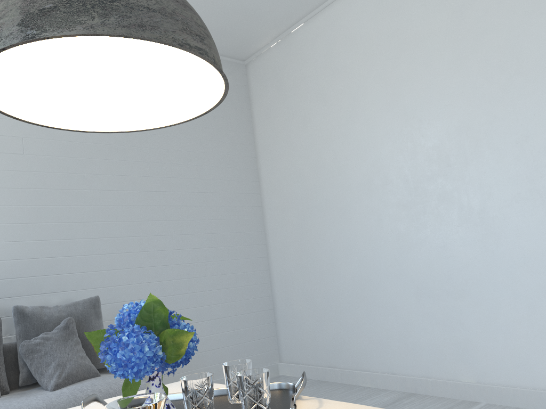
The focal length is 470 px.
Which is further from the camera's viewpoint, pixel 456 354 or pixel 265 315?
pixel 265 315

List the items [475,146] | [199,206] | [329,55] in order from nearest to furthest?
[475,146] < [329,55] < [199,206]

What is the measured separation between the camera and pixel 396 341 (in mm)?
4058

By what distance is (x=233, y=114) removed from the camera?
549 centimetres

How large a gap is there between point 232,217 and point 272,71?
170 centimetres

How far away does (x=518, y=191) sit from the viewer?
3.26m

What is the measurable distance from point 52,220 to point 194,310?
1589 millimetres

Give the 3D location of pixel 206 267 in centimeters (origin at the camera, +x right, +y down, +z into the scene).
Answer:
(-69, 57, 491)

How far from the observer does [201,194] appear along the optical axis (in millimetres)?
5025

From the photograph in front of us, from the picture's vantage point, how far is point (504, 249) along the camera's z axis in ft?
11.0

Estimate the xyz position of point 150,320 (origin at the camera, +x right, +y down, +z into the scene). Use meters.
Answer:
(-0.29, 0.25, 1.12)

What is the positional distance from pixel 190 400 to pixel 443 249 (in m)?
2.89

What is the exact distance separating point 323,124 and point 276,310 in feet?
6.94

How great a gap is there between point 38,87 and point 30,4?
448 millimetres

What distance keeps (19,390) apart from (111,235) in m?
1.50

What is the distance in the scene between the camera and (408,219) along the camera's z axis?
3953mm

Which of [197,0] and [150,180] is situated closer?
[197,0]

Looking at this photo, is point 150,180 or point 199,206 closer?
point 150,180

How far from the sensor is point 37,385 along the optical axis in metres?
3.36

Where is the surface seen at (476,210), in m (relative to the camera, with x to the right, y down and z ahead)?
(1.51, -0.02, 3.50)

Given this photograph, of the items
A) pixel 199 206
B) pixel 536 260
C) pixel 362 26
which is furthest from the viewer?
pixel 199 206

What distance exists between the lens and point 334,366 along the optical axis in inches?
182

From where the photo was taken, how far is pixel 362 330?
14.3ft
